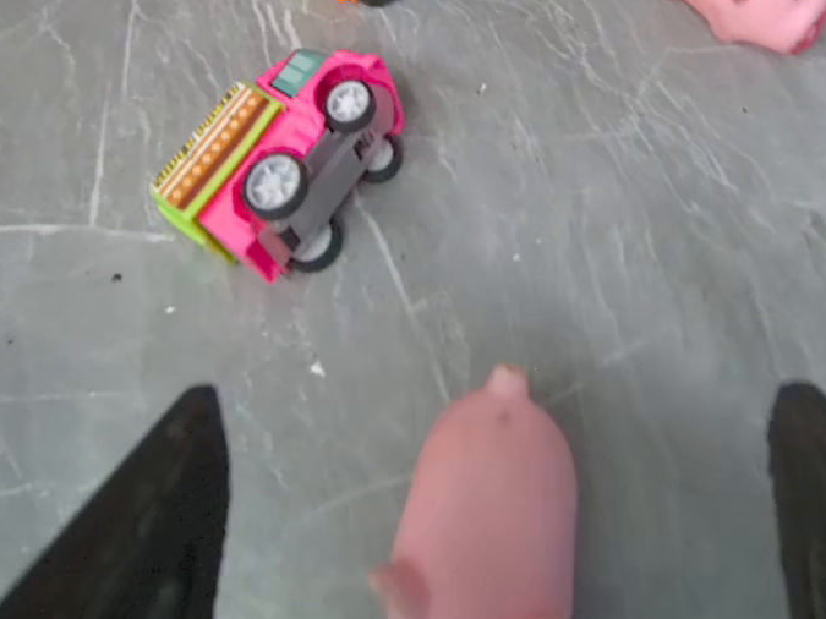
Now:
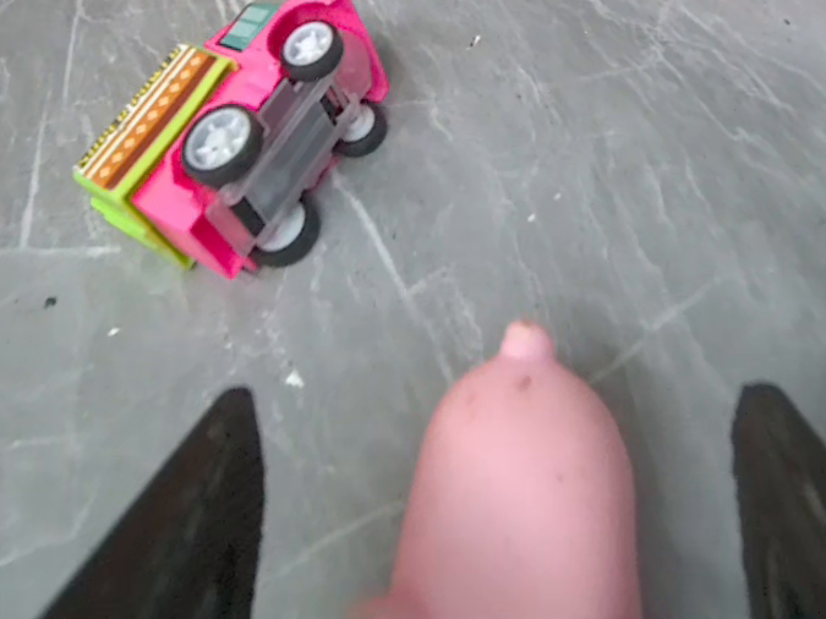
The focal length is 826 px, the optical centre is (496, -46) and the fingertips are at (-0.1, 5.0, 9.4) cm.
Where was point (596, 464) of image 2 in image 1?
[553, 483]
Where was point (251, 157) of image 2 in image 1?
[299, 199]
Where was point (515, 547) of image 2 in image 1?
[490, 535]
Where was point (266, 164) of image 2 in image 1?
[308, 202]
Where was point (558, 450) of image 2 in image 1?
[527, 472]
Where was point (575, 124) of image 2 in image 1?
[559, 179]
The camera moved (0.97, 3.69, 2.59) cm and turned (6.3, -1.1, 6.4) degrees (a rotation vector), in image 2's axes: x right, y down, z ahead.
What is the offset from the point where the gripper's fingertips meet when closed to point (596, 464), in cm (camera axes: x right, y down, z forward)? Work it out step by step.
In image 1: (553, 483)
Lens distortion: small, but non-square pixels can throw off triangulation
Depth ~ 10.2 cm
Right of the camera ~ 1.2 cm
Down from the camera ~ 5.9 cm
From the fingertips = (right, down, depth) - fingertips = (1.2, 5.9, 10.2) - (-0.1, 5.0, 9.4) = (1.3, 0.9, 0.8) cm
Between the fingers? maybe
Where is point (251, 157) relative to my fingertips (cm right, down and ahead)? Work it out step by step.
In image 1: (299, 199)
Lens distortion: small
With the camera's turn undone = (299, 199) rotated by (-6.3, 1.1, -6.4) degrees = (343, 321)
Disparity in y = 321 - 157 = 164 px
Pixels from centre = 321 - (-46) = 367 px
Depth = (focal length * move down - pixels from centre * move ahead) / disparity = (826 * 3.69 - 367 * 2.59) / 164 = (3047.94 - 950.53) / 164 = 2097.41 / 164 = 12.8 cm
Right of the camera ~ -3.8 cm
Down from the camera ~ 2.9 cm
From the fingertips = (right, down, depth) - fingertips = (-3.8, 2.9, 12.8) - (-0.1, 5.0, 9.4) = (-3.7, -2.1, 3.4) cm
Between the fingers? no
